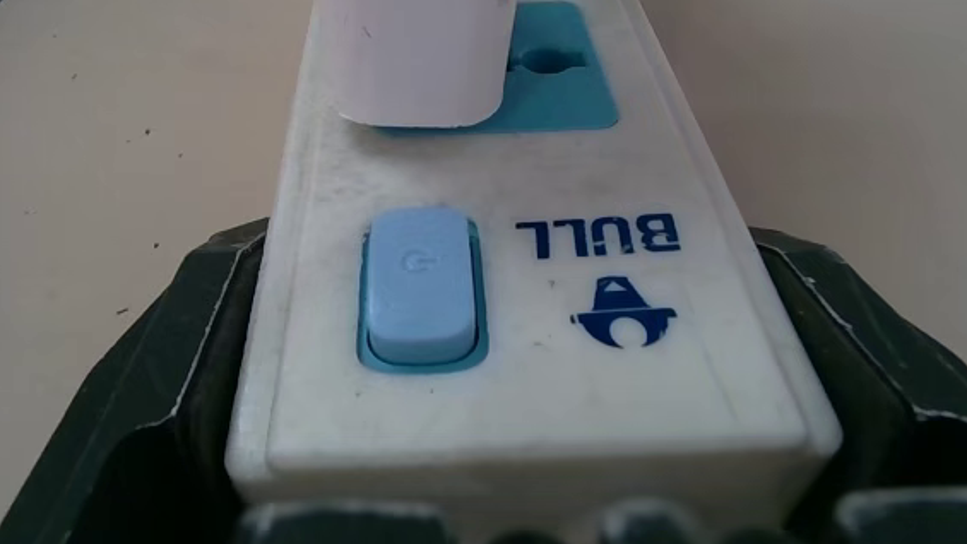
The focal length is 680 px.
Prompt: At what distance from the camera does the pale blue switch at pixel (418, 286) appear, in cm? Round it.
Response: Estimated at 7cm.

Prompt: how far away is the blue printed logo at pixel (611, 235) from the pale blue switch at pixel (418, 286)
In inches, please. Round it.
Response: Just about 1in.

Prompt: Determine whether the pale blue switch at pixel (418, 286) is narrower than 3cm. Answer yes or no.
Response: Yes

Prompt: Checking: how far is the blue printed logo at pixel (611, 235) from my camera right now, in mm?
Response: Somewhere near 76mm.

